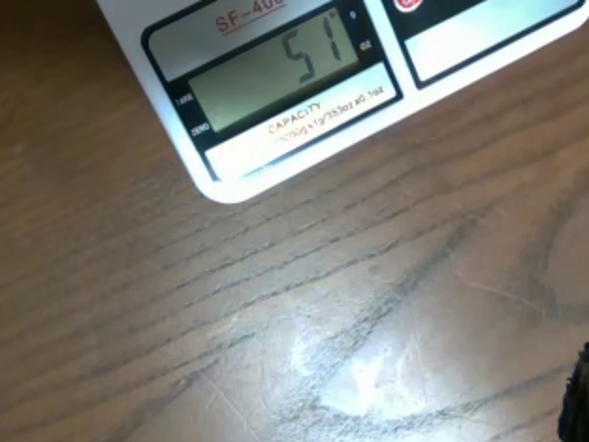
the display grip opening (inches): 0.7
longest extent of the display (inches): 2.0
